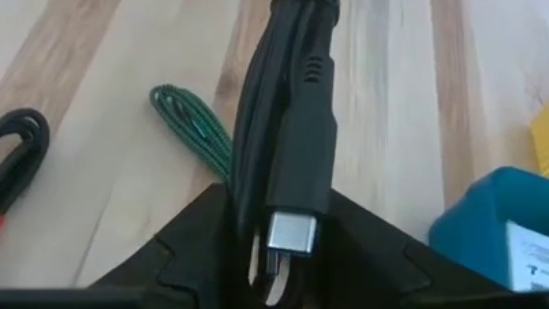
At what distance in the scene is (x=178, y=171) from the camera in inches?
10.74

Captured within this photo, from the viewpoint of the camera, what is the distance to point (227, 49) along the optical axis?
1.077 ft

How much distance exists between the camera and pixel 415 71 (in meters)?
0.381

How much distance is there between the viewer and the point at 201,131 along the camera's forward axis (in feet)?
0.915

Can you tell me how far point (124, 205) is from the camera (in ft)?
0.829

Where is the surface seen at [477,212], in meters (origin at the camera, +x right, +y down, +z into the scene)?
(0.112, 0.032, 0.264)

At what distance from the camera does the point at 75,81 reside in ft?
0.906

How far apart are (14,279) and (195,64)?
0.178 m

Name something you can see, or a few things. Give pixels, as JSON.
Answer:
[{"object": "black cable", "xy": [292, 148]}]

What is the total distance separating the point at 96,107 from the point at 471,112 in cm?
29.4

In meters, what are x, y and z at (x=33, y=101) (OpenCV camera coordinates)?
(-0.151, -0.033, 0.260)

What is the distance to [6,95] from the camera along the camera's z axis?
257 mm

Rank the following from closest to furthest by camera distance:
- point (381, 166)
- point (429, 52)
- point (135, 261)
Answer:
point (135, 261), point (381, 166), point (429, 52)

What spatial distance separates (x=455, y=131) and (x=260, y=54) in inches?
11.57

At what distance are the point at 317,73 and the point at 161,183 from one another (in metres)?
0.183

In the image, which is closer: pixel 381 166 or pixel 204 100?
pixel 204 100

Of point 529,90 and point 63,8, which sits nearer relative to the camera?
point 63,8

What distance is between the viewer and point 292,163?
0.305ft
